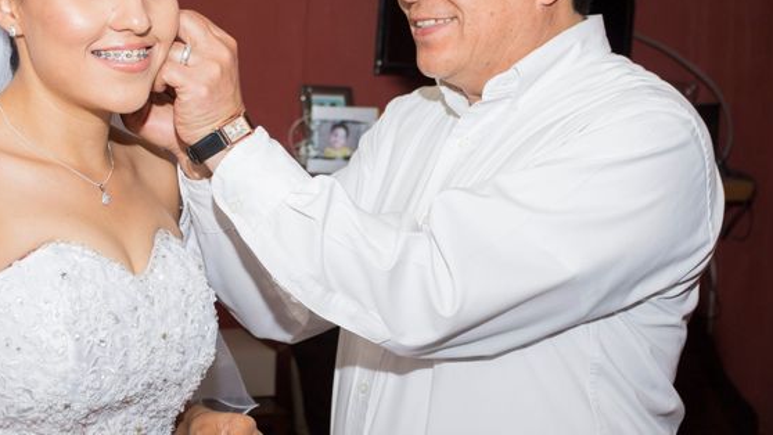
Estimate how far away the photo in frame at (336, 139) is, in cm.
404.3
